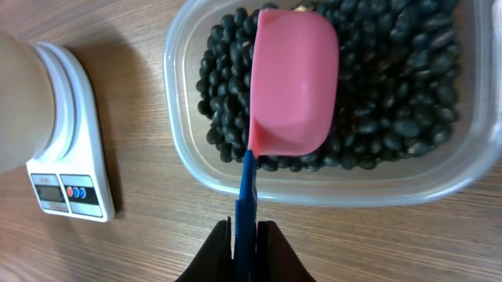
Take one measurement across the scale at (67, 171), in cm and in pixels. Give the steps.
Physical span ~ 21.7 cm
Edge pixels: (43, 42), (75, 217)
Apparent span = sqrt((75 - 43)**2 + (217 - 42)**2) = 178 px
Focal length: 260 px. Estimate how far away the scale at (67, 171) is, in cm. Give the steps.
Distance = focal length * physical span / apparent span = 260 * 21.7 / 178 = 31.7 cm
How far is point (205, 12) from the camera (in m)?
0.143
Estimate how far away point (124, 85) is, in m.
0.279
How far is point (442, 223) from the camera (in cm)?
16.6
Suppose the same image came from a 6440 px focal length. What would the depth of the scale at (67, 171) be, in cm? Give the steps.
Distance = focal length * physical span / apparent span = 6440 * 21.7 / 178 = 785.1 cm
